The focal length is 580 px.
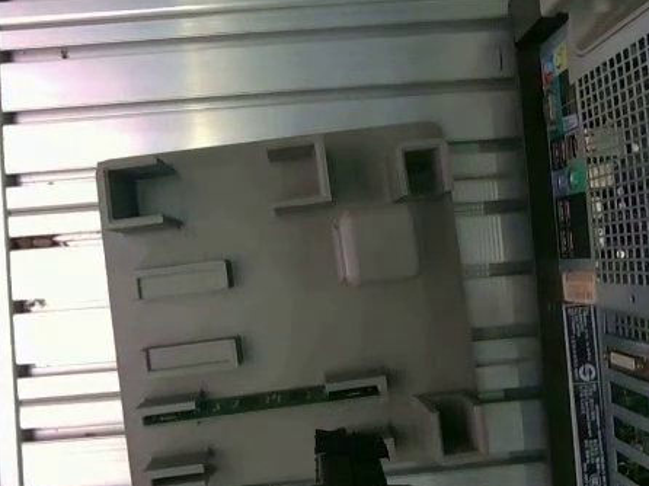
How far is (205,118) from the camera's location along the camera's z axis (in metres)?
0.361

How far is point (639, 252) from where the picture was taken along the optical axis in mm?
273

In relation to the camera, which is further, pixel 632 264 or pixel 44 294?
pixel 44 294

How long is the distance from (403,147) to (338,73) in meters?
0.079

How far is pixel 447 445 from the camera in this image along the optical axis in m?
0.329

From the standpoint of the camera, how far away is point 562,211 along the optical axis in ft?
1.125

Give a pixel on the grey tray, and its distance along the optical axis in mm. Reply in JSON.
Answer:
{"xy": [285, 300], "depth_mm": 352}

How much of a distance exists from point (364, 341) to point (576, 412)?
0.134 meters

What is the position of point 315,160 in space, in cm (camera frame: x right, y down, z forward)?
(-0.6, -5.0, 34.8)

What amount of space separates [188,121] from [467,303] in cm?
21.0

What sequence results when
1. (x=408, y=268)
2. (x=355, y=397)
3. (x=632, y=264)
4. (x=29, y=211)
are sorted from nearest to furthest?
(x=408, y=268)
(x=632, y=264)
(x=355, y=397)
(x=29, y=211)

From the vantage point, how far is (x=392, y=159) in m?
0.332

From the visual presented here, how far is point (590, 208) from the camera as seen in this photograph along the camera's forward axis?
0.311m

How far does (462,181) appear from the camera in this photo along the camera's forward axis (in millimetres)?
368

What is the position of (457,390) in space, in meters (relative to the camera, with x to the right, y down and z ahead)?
(0.082, 0.091, 0.357)

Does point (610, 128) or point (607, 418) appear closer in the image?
point (610, 128)

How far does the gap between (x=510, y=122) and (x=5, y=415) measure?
0.366m

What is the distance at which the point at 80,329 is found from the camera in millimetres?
355
